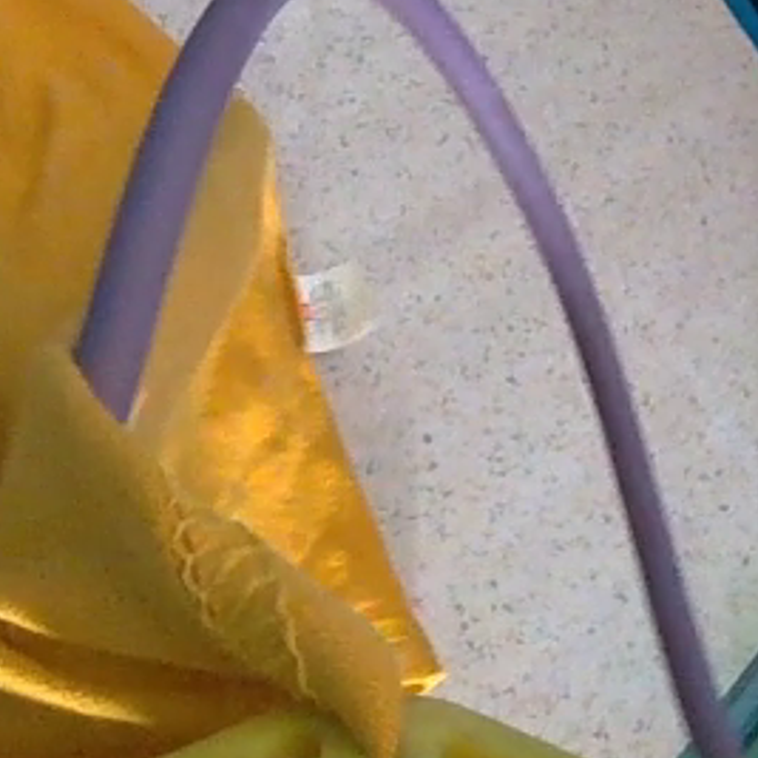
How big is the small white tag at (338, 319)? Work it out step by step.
True span ~ 2.9 cm
Endpoints: (325, 272), (346, 346)
Span in the image = sqrt((346 - 325)**2 + (346 - 272)**2) = 77 px
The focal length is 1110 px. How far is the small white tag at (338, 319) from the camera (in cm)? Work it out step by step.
Distance = focal length * true span / span in the image = 1110 * 2.9 / 77 = 41.8 cm
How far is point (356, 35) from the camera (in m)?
0.46
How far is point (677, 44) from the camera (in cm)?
57.6
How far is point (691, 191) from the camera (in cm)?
53.9
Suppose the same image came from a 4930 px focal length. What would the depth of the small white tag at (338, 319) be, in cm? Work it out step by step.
Distance = focal length * true span / span in the image = 4930 * 2.9 / 77 = 185.7 cm
